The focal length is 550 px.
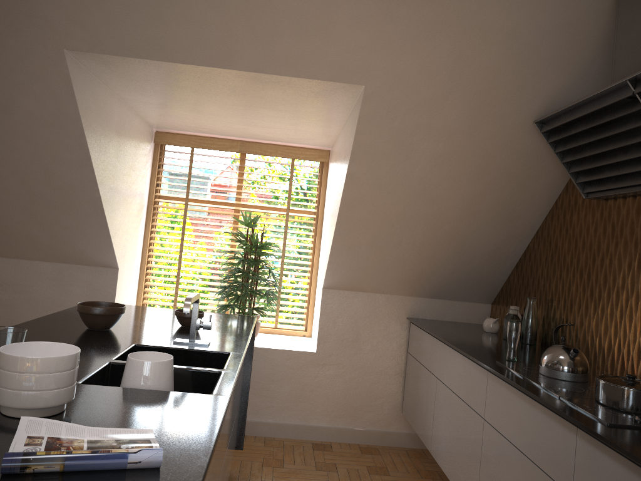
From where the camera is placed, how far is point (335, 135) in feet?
13.3

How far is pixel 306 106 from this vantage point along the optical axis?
10.7 ft

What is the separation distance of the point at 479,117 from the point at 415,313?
67.7 inches

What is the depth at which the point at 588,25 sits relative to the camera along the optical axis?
8.08 feet

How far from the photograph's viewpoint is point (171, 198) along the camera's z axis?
4.63m

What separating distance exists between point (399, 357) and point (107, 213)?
226 cm

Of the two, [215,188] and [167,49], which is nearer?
[167,49]

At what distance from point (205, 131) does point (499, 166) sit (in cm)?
234

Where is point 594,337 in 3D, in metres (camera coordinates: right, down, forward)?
(1.36, 0.60, 2.74)

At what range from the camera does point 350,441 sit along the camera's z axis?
13.0 feet

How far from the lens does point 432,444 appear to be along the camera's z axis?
3.20 meters

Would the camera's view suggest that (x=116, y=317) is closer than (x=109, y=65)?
Yes

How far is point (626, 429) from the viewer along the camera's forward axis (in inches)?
65.9

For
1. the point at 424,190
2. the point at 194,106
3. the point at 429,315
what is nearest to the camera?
the point at 424,190

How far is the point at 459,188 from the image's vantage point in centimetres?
324

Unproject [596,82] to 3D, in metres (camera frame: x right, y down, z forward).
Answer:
(1.33, -0.65, 2.68)

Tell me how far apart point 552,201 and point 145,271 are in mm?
3128

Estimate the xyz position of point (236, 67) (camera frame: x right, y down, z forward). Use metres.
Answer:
(-0.40, -0.72, 2.68)

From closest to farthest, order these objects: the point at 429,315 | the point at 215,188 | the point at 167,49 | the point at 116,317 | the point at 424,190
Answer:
the point at 116,317, the point at 167,49, the point at 424,190, the point at 429,315, the point at 215,188

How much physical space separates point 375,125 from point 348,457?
2.23 metres

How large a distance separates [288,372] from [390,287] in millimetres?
954

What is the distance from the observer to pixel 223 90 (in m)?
3.09

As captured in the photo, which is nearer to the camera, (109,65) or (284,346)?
(109,65)
